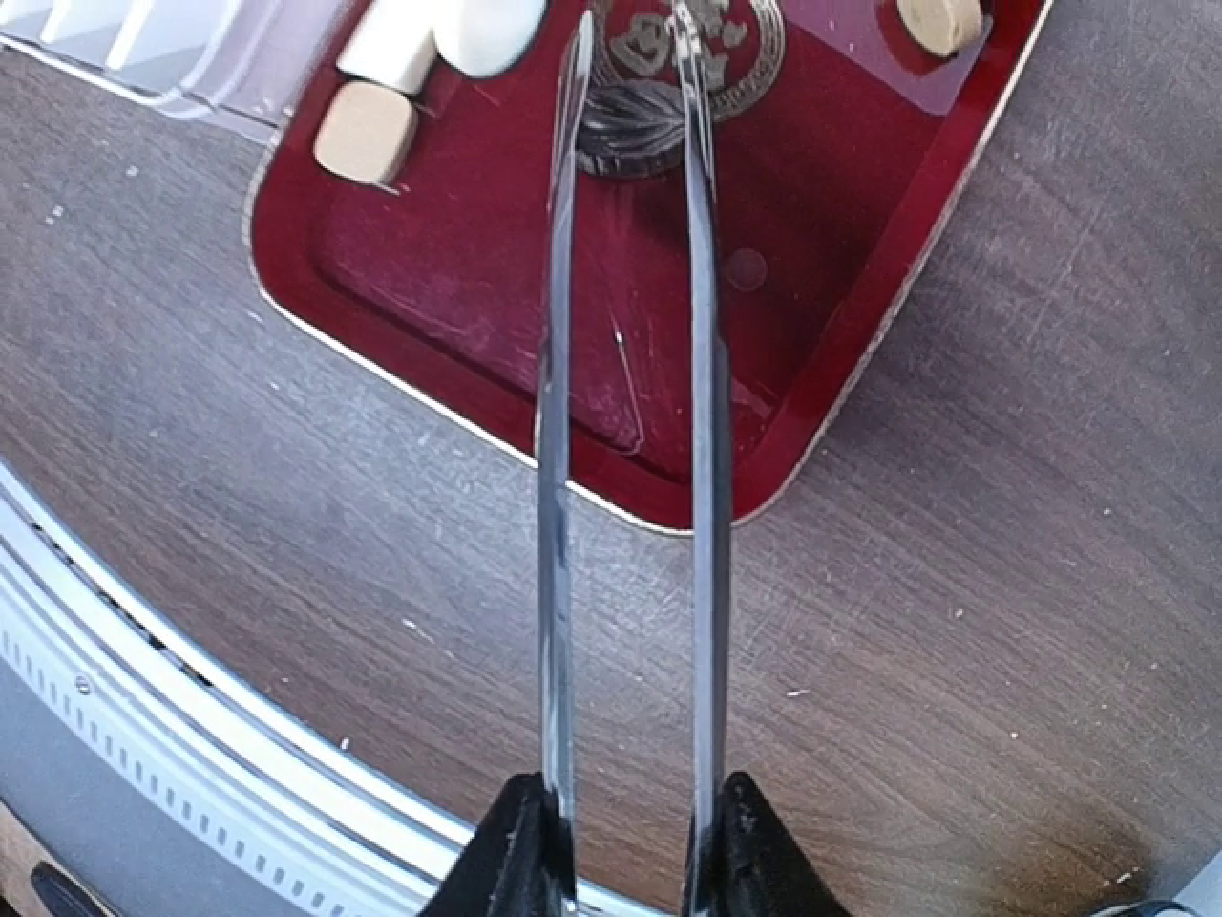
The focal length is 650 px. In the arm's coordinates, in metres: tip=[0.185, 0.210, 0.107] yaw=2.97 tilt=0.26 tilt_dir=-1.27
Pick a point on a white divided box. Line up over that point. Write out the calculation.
White divided box: pixel (226, 62)
Spot straight below the gripper: (668, 581)
Offset right in the picture: about -0.098 m
Offset up in the picture: about 0.142 m
Picture right, in the arm's axes = (cos(yaw), sin(yaw)) = (cos(2.97), sin(2.97)) = (-0.985, 0.171)
Picture up, in the arm's axes = (-sin(yaw), cos(yaw)) = (-0.171, -0.985)
Move = offset right * picture right + offset up * picture up = -0.098 * (-0.985, 0.171) + 0.142 * (-0.171, -0.985) = (0.072, -0.157) m
New position = tip + move = (0.185, 0.210) + (0.072, -0.157) = (0.257, 0.053) m
Distance to move = sqrt(0.072^2 + (-0.157)^2) = 0.173 m
Lined up already (within 0.02 m)? 0.173 >= 0.02, so no
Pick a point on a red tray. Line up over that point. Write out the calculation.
Red tray: pixel (842, 172)
Spot straight below the gripper: (668, 581)
Offset right in the picture: about 0.048 m
Offset up in the picture: about 0.115 m
Picture right, in the arm's axes = (cos(yaw), sin(yaw)) = (cos(2.97), sin(2.97)) = (-0.985, 0.171)
Picture up, in the arm's axes = (-sin(yaw), cos(yaw)) = (-0.171, -0.985)
Move = offset right * picture right + offset up * picture up = 0.048 * (-0.985, 0.171) + 0.115 * (-0.171, -0.985) = (-0.067, -0.105) m
New position = tip + move = (0.185, 0.210) + (-0.067, -0.105) = (0.118, 0.105) m
Distance to move = sqrt((-0.067)^2 + (-0.105)^2) = 0.125 m
Lined up already (within 0.02 m)? 0.125 >= 0.02, so no
